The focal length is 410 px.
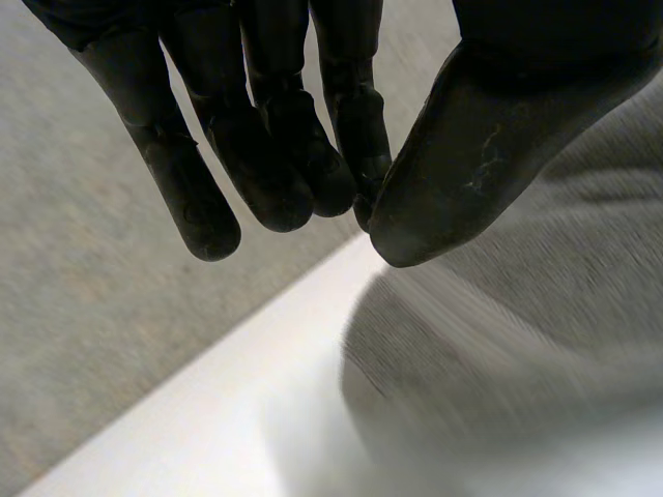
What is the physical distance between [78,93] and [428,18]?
0.484 metres

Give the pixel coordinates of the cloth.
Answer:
[539,310]

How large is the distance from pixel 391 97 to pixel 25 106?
1.470 ft

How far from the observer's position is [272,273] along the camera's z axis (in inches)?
21.52

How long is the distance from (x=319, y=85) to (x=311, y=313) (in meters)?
0.309

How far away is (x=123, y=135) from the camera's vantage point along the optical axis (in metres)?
0.466

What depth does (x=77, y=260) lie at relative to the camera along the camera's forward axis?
0.460 meters

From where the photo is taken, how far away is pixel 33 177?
0.437m

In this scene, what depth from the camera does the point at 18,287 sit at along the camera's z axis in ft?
1.447

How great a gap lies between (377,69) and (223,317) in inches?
15.97

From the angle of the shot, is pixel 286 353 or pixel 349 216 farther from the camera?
pixel 349 216

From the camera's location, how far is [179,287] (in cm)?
50.4

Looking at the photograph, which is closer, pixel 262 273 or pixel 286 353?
pixel 286 353

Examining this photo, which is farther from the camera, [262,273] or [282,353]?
[262,273]

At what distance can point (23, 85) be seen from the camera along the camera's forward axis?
42.7cm

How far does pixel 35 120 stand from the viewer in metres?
0.433

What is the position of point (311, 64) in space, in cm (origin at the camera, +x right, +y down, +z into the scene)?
(-2.8, -25.0, 54.1)

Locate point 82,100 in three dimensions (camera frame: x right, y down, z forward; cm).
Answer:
(-27.8, -16.8, 44.8)
